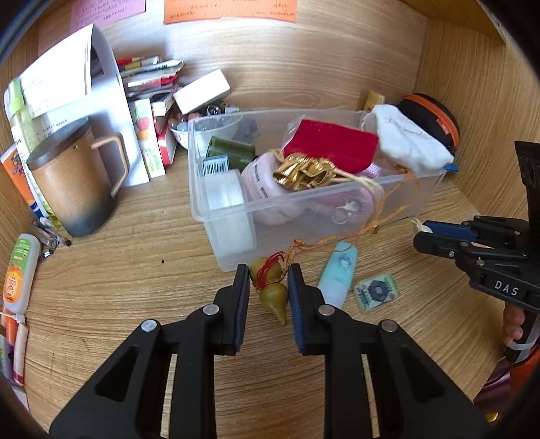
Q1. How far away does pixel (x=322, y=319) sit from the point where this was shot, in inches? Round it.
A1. 3 in.

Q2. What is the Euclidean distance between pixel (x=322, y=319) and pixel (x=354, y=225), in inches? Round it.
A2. 5 in.

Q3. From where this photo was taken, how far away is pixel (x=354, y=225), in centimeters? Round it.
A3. 18 cm.

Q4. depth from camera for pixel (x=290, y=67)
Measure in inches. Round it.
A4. 11 in.

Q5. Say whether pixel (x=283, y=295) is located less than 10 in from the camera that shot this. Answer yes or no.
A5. Yes.

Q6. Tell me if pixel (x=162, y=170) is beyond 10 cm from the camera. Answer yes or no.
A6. Yes.

